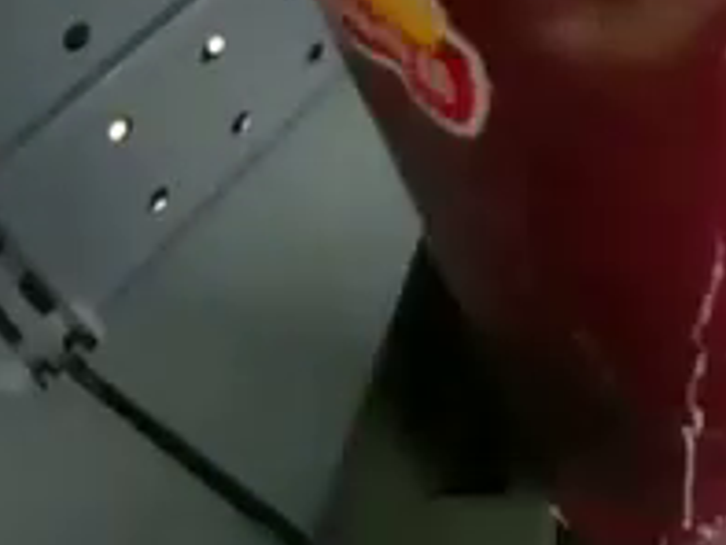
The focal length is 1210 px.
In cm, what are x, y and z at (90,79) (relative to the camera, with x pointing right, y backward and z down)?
(-5.2, -25.2, -3.8)

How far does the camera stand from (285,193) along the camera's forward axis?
28.8 centimetres

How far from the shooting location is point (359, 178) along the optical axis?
0.286 metres

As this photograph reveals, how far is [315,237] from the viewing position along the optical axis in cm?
28.0

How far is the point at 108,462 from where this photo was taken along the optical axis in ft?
0.859

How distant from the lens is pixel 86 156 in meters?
0.259

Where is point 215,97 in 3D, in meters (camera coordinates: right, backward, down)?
(-0.031, -0.275, -0.038)

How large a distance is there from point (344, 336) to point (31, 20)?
0.088 metres

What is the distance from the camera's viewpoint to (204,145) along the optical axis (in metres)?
0.280

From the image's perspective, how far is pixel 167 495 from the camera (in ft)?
0.835

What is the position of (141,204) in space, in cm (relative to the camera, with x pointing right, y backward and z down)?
(-4.6, -27.6, -1.5)

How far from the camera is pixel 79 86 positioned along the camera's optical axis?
0.251 meters

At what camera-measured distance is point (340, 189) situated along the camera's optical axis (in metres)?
0.286
